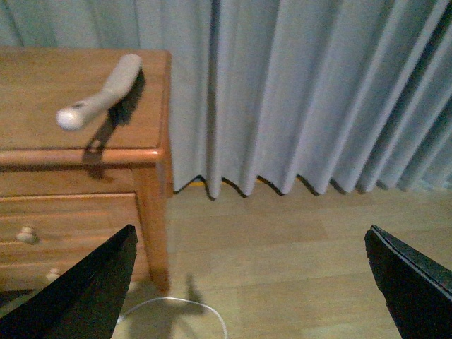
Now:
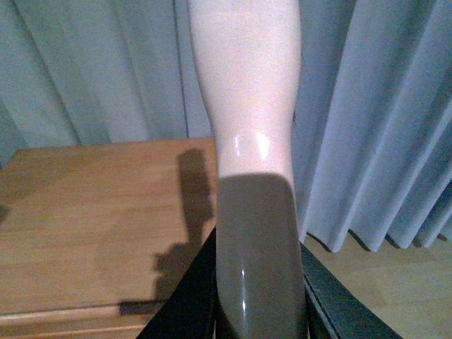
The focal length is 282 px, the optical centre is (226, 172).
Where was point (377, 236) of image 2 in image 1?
[322, 180]
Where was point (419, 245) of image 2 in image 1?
[362, 191]
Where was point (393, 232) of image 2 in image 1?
[338, 177]
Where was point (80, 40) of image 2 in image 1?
out of view
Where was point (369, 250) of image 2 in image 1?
[317, 194]
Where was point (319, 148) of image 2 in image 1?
[267, 68]
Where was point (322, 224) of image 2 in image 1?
[273, 165]
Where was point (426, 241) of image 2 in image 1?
[367, 186]
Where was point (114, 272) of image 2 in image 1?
[43, 133]
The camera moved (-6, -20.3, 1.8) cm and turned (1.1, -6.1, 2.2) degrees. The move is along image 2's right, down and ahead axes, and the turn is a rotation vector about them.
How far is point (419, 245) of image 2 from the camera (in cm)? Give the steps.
Match in image 1: (362, 191)
Lens distortion: small
Corrected for the turn = (362, 191) rotated by (-1.1, 6.1, -2.2) degrees = (402, 192)
Shift in y = 192 - 245 = -53 px
Pixels from centre = 192 - 172 = 20 px
Depth = (focal length × move down - pixels from centre × move ahead) / shift = (282 × (-20.3) - 20 × 1.8) / (-53) = (-5724.6 - 36) / (-53) = -5760.6 / (-53) = 108.7 cm
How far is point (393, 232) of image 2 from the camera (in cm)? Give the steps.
Match in image 1: (338, 177)
Lens distortion: small
Corrected for the turn = (338, 177) rotated by (-1.1, 6.1, -2.2) degrees = (375, 178)
Shift in y = 178 - 232 = -54 px
Pixels from centre = 178 - 172 = 6 px
Depth = (focal length × move down - pixels from centre × move ahead) / shift = (282 × (-20.3) - 6 × 1.8) / (-54) = (-5724.6 - 10.8) / (-54) = -5735.4 / (-54) = 106.2 cm
